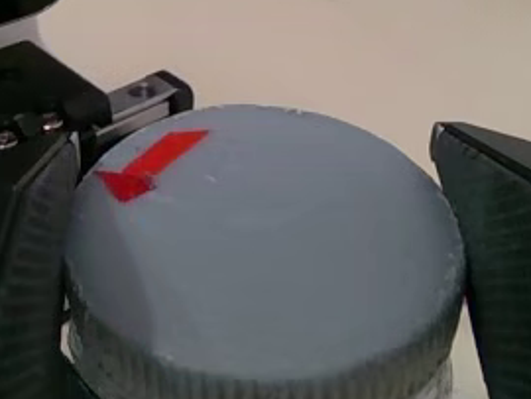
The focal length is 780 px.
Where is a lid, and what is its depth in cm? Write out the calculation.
Position in the image: (256, 264)
Edge pixels: (69, 272), (463, 272)
Apparent size = 463 - 69 = 394 px
Physical size ≈ 4.4 cm
Depth = focal length × physical size / apparent size = 780 × 4.4 / 394 = 8.7 cm
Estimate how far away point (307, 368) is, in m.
0.076
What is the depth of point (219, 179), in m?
0.099
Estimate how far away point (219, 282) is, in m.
0.085
